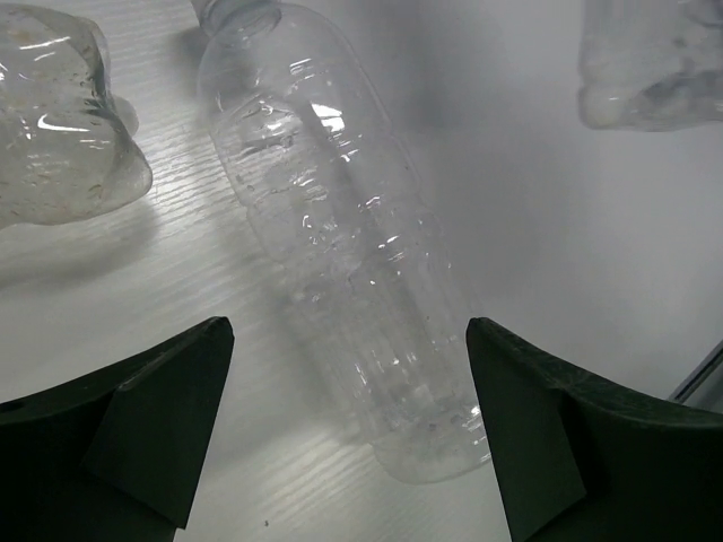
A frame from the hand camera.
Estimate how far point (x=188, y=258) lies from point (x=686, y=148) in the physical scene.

35.5 centimetres.

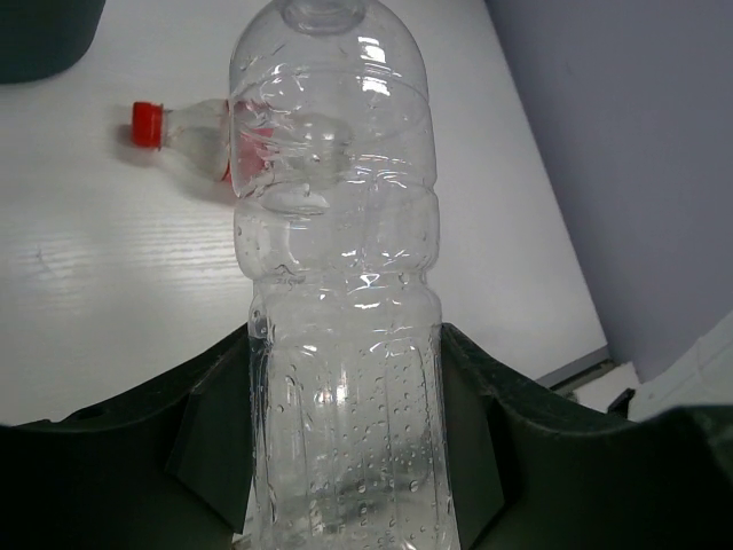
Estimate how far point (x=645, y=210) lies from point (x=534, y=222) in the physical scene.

16.5 centimetres.

